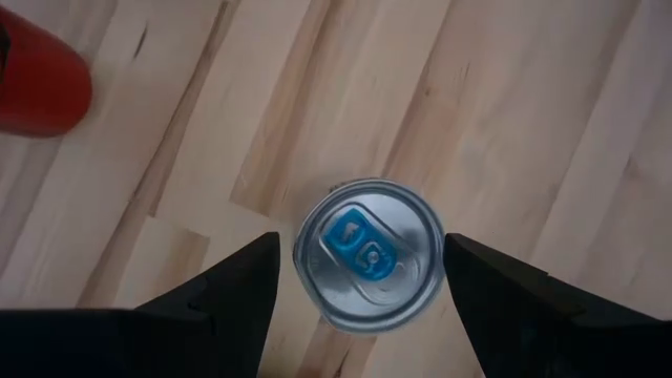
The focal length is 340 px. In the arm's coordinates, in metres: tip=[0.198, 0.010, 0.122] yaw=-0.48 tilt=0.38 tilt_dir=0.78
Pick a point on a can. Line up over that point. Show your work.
Can: pixel (370, 239)
Spot straight below the gripper: (362, 246)
Offset right in the image ~ 0.004 m
Offset up in the image ~ 0.002 m
Image right, in the arm's axes = (cos(yaw), sin(yaw)) = (cos(-0.48), sin(-0.48)) = (0.887, -0.462)
Image up, in the arm's axes = (-sin(yaw), cos(yaw)) = (0.462, 0.887)
Move = offset right * image right + offset up * image up = 0.004 * (0.887, -0.462) + 0.002 * (0.462, 0.887) = (0.004, 0.000) m
Goal = tip + move = (0.198, 0.010) + (0.004, 0.000) = (0.202, 0.010) m
Length of the move = sqrt(0.004**2 + 0.000**2) = 0.004 m
Lined up already (within 0.02 m)? 0.004 < 0.02, so yes
